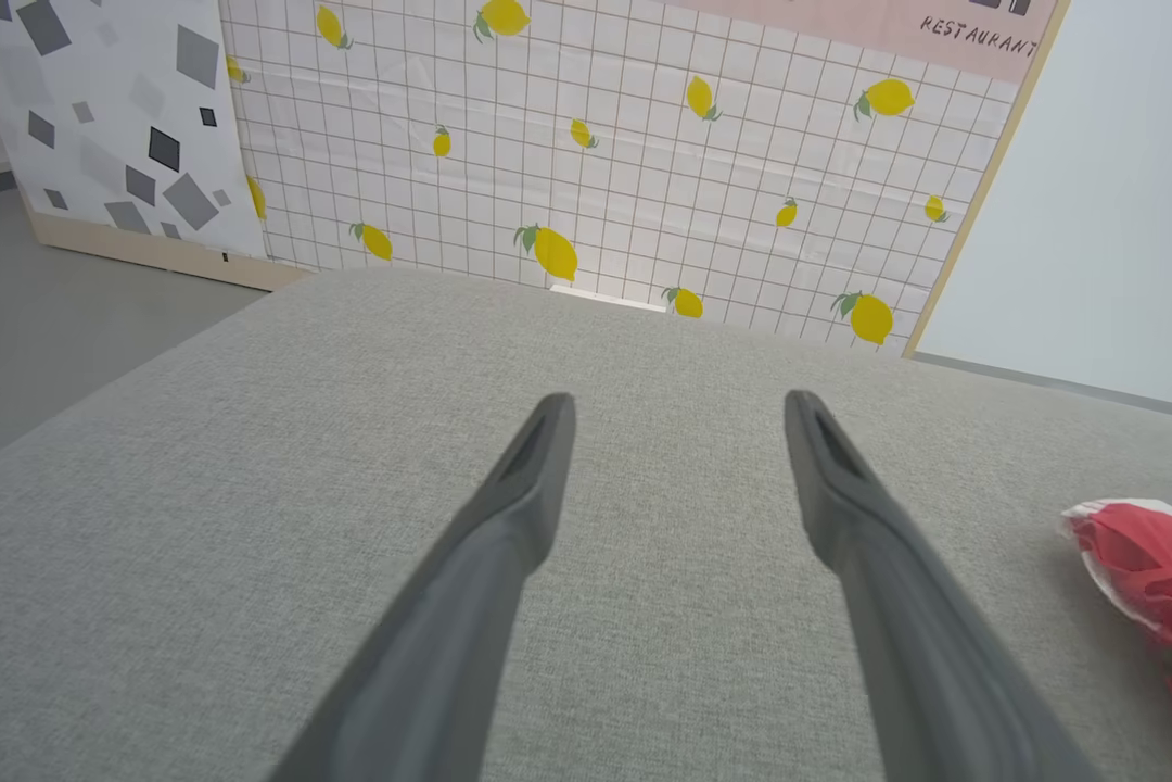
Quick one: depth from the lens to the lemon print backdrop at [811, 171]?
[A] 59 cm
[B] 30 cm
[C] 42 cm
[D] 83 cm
D
